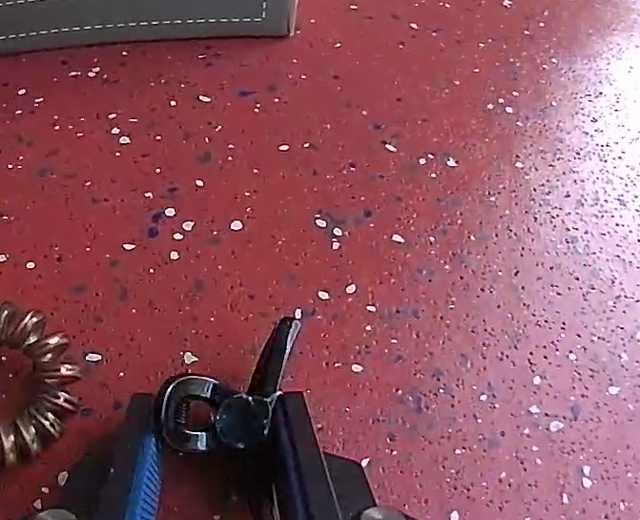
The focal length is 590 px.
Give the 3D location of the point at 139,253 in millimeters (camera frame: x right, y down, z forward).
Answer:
(-46, -2, 147)

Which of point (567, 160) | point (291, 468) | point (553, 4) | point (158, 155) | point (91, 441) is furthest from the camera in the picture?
point (553, 4)

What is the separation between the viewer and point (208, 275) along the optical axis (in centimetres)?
14.6

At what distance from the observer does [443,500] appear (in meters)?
0.126

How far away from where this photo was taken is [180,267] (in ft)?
0.480

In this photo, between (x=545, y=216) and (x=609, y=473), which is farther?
(x=545, y=216)

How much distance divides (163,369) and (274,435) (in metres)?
0.037

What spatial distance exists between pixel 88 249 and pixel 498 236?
115 mm

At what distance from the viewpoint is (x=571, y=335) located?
0.153 meters

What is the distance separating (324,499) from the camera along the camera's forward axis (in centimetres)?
8.5

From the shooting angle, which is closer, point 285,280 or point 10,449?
point 10,449

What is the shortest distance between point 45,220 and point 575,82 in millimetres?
200

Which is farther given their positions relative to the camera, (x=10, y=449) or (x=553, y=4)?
(x=553, y=4)

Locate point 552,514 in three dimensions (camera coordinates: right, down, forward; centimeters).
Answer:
(6.0, 6.1, 12.7)

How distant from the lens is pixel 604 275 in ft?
0.544

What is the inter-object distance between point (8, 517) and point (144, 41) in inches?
6.25

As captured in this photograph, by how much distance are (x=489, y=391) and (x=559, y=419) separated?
21mm

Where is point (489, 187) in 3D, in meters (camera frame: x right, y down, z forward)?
(0.053, -0.022, 0.176)

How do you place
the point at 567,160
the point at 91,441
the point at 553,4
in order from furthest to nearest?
the point at 553,4
the point at 567,160
the point at 91,441

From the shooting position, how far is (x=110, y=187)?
0.156 meters

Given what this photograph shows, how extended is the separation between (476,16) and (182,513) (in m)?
0.214

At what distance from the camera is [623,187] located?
18.7 cm

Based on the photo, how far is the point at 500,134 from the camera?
0.189 metres
